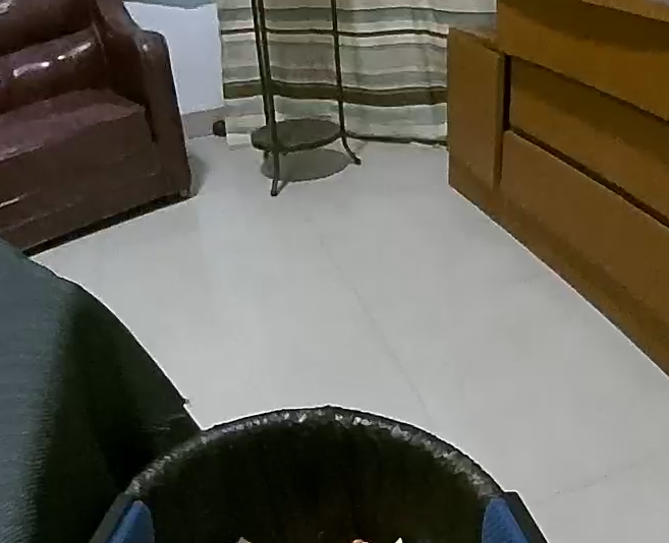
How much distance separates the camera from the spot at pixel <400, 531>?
0.39m
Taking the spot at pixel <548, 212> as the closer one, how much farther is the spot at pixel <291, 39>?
0.65m
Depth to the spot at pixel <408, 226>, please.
1.64m
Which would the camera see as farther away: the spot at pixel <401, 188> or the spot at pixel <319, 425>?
the spot at pixel <401, 188>
